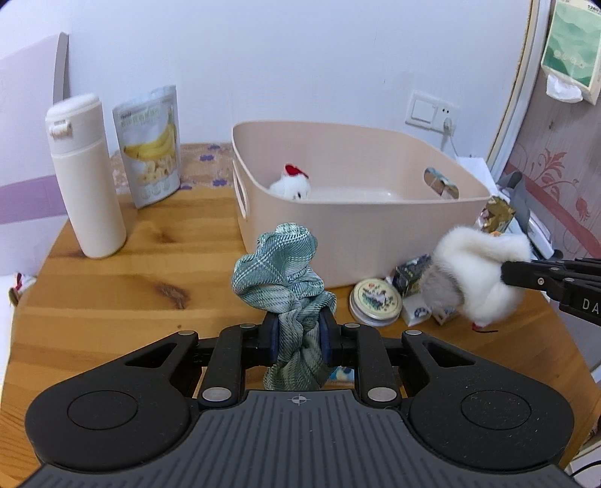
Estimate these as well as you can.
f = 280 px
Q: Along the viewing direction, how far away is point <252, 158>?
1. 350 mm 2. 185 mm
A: 1. 350 mm
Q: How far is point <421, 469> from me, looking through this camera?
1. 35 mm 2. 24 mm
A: 1. 35 mm
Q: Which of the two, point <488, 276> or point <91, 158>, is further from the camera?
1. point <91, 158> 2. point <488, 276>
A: 1. point <91, 158>
